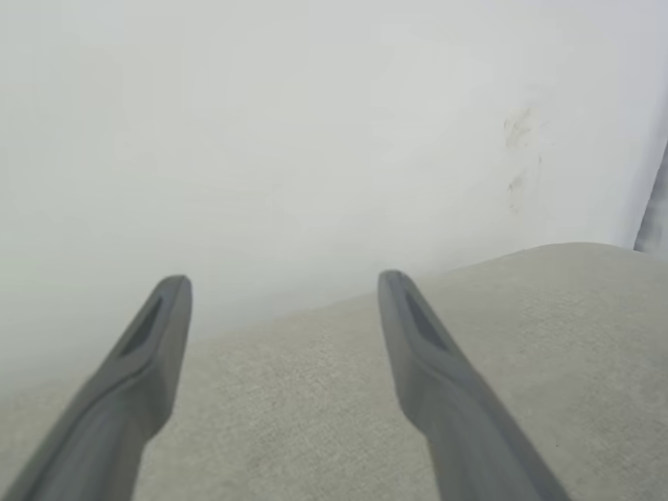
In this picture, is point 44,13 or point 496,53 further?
point 496,53

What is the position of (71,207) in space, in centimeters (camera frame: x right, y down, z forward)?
(-22.9, -3.9, 40.2)

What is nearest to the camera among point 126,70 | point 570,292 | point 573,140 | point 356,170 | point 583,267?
point 126,70

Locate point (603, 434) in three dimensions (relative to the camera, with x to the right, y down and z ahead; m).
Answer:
(0.150, 0.102, 0.266)

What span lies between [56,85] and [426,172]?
1.470 feet

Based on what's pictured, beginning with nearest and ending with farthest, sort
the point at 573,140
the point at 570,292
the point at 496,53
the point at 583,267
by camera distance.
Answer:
the point at 570,292, the point at 583,267, the point at 496,53, the point at 573,140

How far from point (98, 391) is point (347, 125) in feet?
1.67

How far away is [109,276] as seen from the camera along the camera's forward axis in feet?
1.44

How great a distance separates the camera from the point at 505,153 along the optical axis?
0.73 meters

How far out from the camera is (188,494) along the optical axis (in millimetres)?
216

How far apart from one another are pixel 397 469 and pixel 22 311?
35.5 centimetres

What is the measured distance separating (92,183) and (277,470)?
0.30m

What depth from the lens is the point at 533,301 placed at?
0.43m

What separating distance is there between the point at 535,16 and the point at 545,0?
2.8cm

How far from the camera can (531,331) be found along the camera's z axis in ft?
1.23

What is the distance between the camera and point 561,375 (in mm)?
320

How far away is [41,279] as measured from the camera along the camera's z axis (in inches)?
15.96

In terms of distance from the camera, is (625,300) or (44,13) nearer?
(44,13)

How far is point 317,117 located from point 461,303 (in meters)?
0.25

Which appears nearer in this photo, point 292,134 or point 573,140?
point 292,134

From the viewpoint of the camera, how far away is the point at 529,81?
0.71 meters

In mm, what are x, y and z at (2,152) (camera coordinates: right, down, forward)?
(-263, -79, 360)

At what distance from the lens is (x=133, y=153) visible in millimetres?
419
